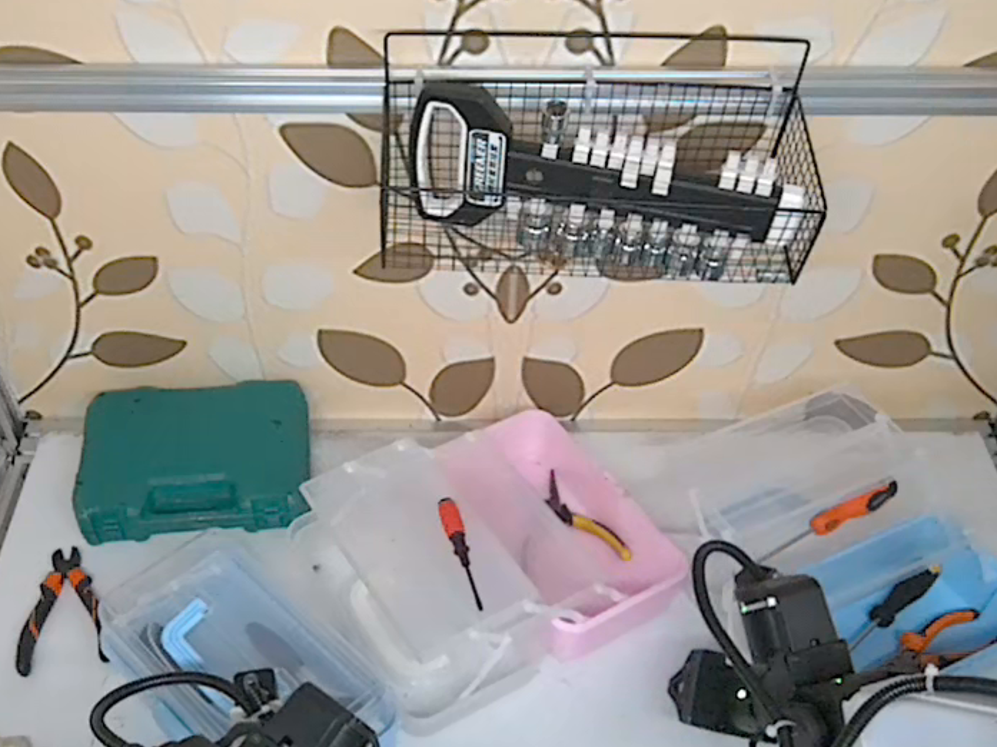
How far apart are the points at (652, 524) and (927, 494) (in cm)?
27.2
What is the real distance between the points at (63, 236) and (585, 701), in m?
0.702
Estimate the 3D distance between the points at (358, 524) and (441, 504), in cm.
11.5
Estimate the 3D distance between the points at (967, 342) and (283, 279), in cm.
75.6
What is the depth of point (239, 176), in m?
1.017
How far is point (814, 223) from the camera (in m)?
0.848
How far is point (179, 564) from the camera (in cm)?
96.9
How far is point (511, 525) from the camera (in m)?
1.078
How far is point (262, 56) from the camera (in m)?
0.929
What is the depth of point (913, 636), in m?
1.027
